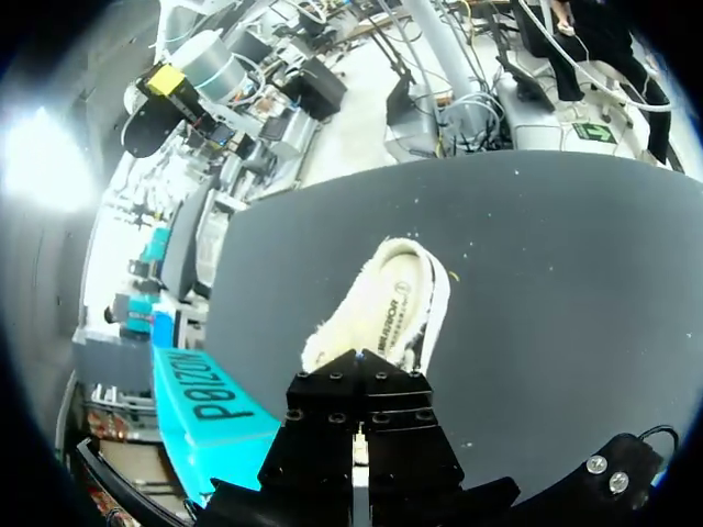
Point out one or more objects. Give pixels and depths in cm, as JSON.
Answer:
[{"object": "shoe", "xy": [385, 309], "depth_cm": 19.9}]

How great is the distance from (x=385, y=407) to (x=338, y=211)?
0.29 metres

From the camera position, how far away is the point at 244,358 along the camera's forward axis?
1.266 ft

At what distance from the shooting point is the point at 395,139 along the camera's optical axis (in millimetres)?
873

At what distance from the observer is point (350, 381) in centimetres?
8.2

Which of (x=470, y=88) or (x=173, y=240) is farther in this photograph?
(x=173, y=240)

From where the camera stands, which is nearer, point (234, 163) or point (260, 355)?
point (260, 355)

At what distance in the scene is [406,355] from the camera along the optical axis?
138 millimetres

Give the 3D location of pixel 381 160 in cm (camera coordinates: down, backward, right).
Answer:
(-66.5, -130.6, 14.6)

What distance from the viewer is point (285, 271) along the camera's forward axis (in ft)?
1.21

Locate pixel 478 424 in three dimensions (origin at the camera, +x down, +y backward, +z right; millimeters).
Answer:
(144, -159, 113)

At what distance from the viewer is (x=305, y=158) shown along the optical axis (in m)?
1.78

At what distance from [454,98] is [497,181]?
86.8 centimetres

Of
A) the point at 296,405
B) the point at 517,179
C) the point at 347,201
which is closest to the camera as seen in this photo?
the point at 296,405

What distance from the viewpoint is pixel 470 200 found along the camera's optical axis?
0.726 ft

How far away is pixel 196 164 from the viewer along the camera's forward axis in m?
2.74

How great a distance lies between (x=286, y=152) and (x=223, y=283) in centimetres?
159.3

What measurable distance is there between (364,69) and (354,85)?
31.3 centimetres
